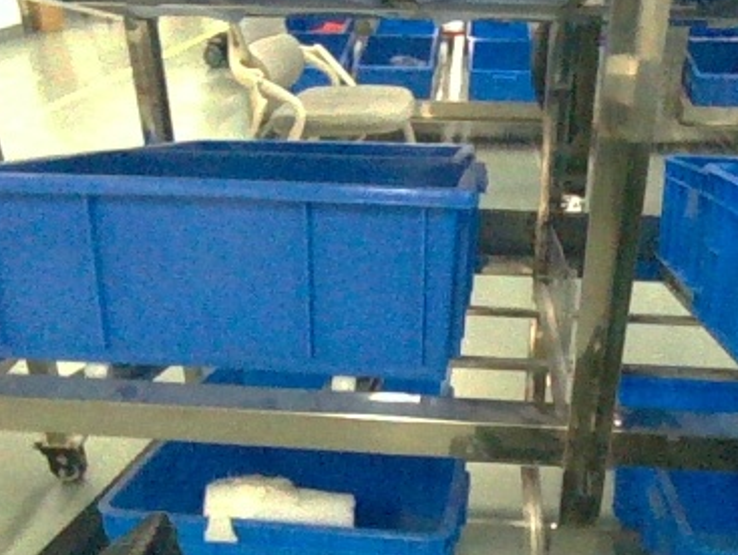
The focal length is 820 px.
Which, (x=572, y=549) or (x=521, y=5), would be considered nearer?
(x=572, y=549)

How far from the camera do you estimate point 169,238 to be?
730 millimetres

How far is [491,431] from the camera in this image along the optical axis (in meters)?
0.671

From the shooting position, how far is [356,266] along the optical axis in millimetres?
709

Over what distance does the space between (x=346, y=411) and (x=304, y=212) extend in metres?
0.172

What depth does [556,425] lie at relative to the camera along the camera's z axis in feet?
2.187

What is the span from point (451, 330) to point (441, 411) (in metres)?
0.078

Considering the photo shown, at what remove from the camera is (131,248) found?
74.0 cm

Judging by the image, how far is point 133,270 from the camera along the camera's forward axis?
746 millimetres

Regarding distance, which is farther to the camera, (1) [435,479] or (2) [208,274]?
(1) [435,479]

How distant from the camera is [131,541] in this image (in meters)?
0.092

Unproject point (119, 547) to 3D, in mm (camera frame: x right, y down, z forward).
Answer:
(-28, 30, 90)

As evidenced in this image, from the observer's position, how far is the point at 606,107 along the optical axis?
56.1cm

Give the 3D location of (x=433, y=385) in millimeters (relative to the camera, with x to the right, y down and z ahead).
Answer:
(61, 101, 754)

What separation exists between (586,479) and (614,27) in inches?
14.42

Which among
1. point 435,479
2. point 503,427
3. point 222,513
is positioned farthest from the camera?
point 435,479

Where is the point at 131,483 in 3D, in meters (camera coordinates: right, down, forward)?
(-0.298, 0.263, 1.041)

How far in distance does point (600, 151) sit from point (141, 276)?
0.412m

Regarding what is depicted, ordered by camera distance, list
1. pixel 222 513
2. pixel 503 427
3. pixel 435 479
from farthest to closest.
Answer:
pixel 435 479
pixel 222 513
pixel 503 427

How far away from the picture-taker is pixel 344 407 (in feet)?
2.288

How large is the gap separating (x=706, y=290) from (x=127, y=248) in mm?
585

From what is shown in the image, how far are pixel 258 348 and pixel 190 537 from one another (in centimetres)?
32.7
